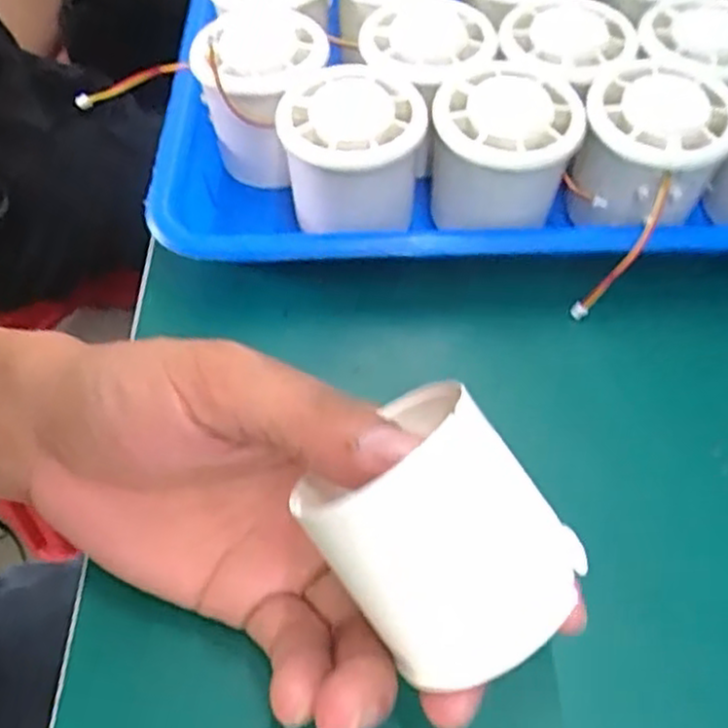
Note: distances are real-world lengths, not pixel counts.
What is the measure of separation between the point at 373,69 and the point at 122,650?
0.227 m

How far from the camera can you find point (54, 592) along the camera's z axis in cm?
41.5

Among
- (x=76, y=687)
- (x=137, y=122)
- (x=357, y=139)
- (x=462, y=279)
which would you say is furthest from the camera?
(x=137, y=122)

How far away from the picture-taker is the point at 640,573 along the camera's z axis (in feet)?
1.110

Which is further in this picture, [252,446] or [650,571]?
[650,571]

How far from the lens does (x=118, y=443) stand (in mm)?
200

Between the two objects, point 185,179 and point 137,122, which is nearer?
point 185,179

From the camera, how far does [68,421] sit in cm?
20.8

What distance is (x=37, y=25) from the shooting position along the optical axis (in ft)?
2.725

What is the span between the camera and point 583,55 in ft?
1.014

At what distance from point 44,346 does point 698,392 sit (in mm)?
251

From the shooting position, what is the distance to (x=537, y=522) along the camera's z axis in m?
0.174

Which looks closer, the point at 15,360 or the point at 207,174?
the point at 15,360

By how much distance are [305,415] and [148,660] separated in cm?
10.8

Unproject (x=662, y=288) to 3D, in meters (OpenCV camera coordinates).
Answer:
(0.118, -0.030, 0.296)

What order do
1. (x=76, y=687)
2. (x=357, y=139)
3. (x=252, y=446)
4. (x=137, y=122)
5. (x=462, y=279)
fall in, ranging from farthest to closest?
(x=137, y=122), (x=462, y=279), (x=357, y=139), (x=76, y=687), (x=252, y=446)

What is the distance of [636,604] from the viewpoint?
0.340 metres

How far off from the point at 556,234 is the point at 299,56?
12.6 cm

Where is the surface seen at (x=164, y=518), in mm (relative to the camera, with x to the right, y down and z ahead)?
(-59, 46, 222)

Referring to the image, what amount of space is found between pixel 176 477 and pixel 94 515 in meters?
0.029

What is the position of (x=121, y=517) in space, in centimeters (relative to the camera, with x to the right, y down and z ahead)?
(-7.2, 4.5, 22.2)

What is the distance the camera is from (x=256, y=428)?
0.189 m
